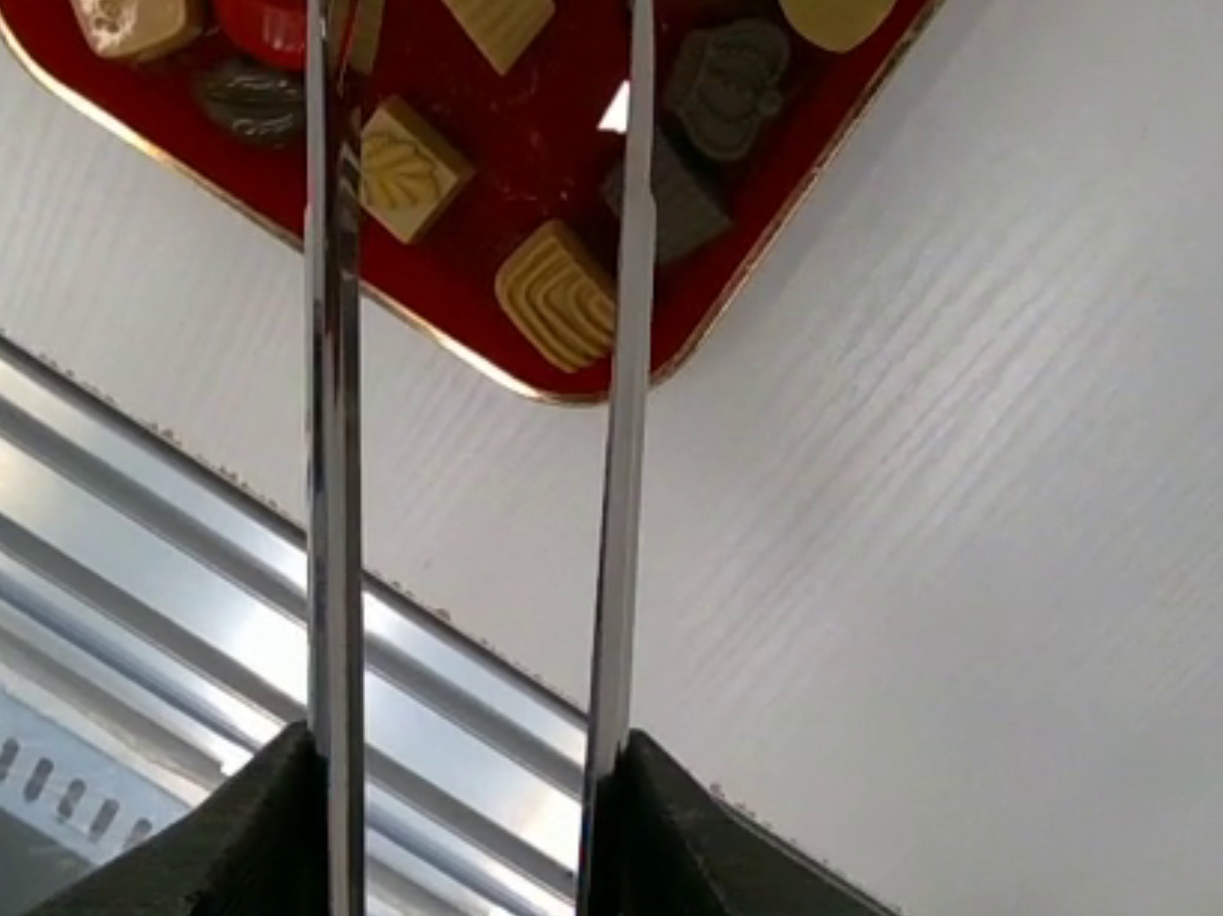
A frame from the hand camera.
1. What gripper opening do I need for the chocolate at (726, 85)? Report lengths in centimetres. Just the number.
2.1
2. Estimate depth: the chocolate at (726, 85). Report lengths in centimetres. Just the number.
21.7
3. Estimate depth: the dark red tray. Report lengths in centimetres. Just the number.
23.9
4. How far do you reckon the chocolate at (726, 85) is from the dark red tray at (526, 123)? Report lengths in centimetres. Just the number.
4.3
